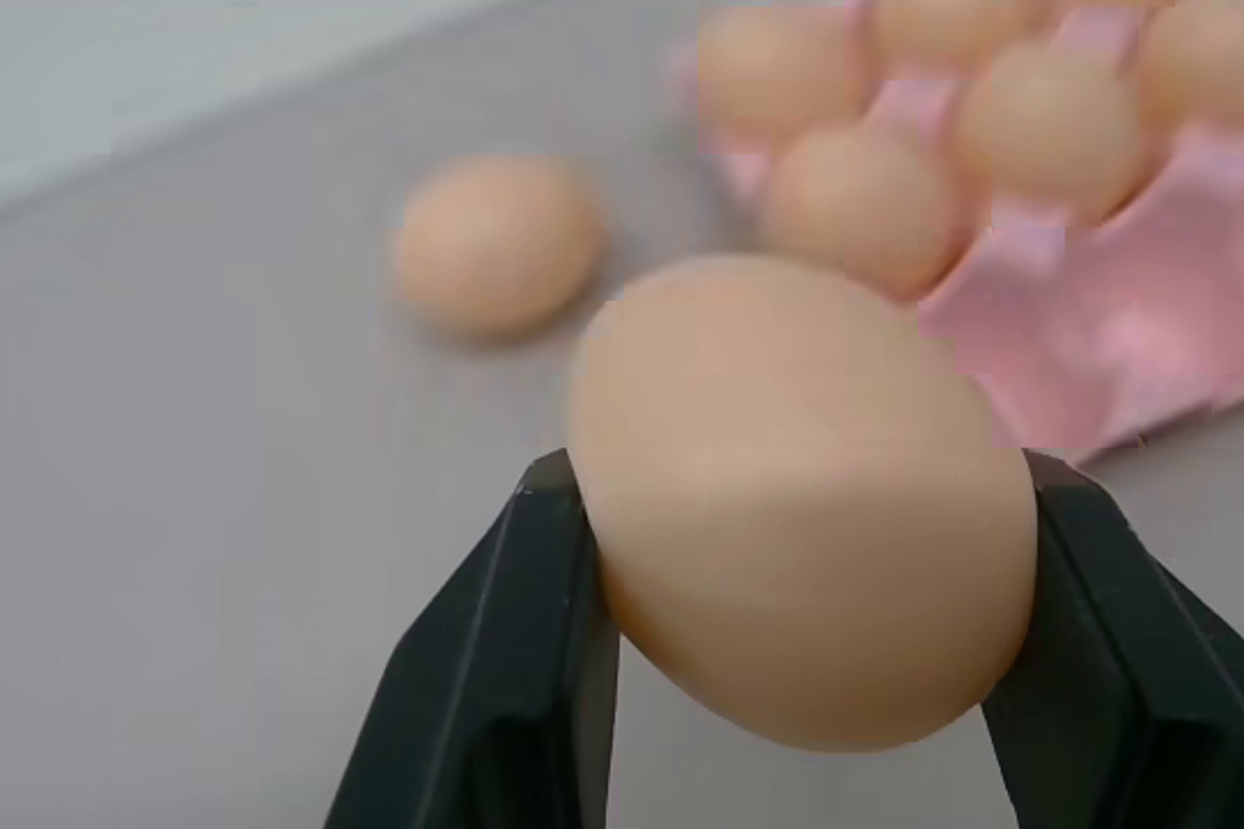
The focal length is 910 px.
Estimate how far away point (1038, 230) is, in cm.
17.9
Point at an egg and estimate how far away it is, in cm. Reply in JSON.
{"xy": [813, 513], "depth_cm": 7.1}
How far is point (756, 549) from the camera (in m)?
0.071
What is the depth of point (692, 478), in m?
0.073
